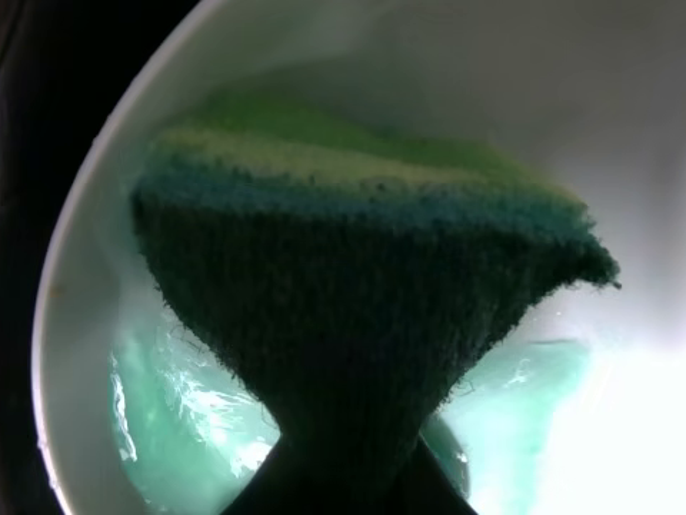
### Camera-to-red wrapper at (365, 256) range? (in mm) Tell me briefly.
The camera can't see the red wrapper from here.

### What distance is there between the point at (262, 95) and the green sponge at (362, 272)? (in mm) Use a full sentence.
A straight line from the point at (262, 95) to the green sponge at (362, 272) would be 34mm long.

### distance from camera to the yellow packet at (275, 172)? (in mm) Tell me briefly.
The camera can't see the yellow packet from here.

